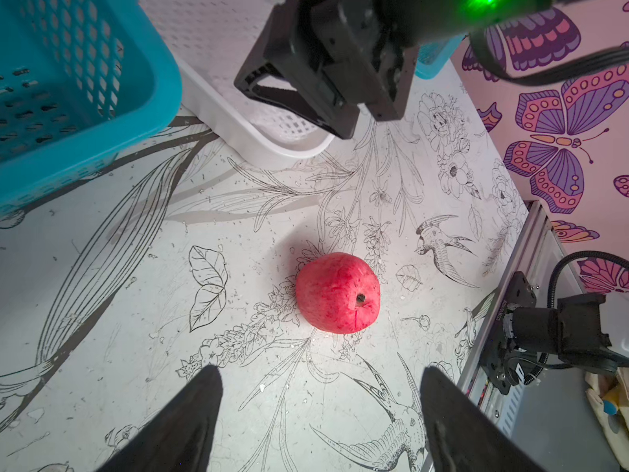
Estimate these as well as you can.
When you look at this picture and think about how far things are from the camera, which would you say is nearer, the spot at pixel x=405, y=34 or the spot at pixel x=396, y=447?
That would be the spot at pixel x=405, y=34.
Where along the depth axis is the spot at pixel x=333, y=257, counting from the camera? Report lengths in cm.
Looks like 23.9 cm.
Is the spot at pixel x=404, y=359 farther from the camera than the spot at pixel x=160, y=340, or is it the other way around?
That would be the spot at pixel x=404, y=359.
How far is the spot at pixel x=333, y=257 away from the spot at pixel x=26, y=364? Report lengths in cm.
They're about 21.7 cm apart.
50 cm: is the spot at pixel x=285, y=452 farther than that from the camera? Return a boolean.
false
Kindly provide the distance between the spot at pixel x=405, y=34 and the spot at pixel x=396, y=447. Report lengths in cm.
~36.0 cm
